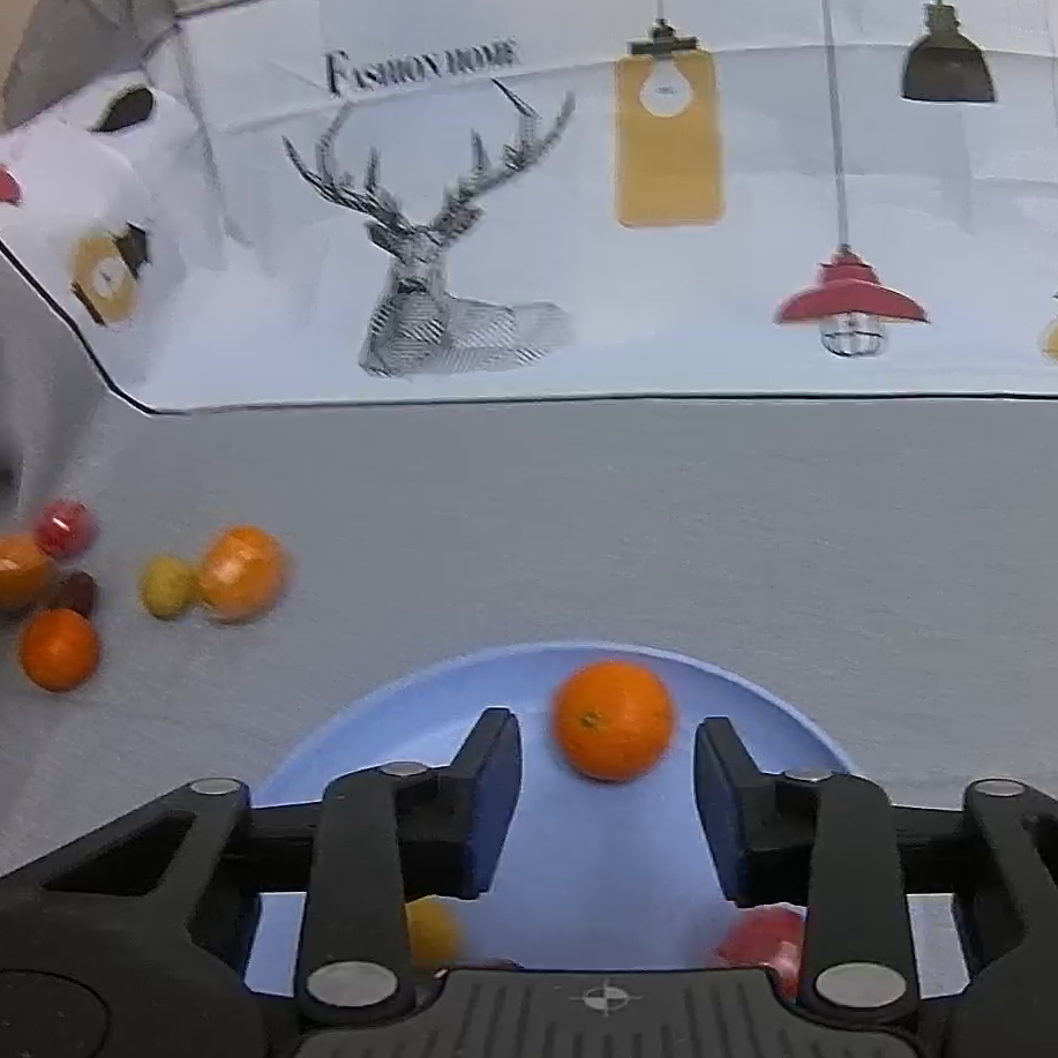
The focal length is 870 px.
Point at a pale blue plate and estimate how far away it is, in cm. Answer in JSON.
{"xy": [387, 718], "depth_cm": 27.5}
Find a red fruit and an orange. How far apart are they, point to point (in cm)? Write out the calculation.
Red fruit: pixel (762, 943), depth ≈ 20.1 cm
Orange: pixel (614, 720), depth ≈ 25.6 cm
Gap across the image ≈ 6.1 cm
Depth gap = 25.6 - 20.1 = 5.5 cm
Straight-line distance = √(gap across the image² + depth gap²) = √(6.1² + 5.5²) = 8.2 cm
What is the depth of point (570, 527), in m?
0.364
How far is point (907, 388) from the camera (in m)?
0.403
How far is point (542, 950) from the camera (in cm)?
22.7
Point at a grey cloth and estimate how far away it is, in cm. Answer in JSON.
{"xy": [848, 545], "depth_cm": 33.5}
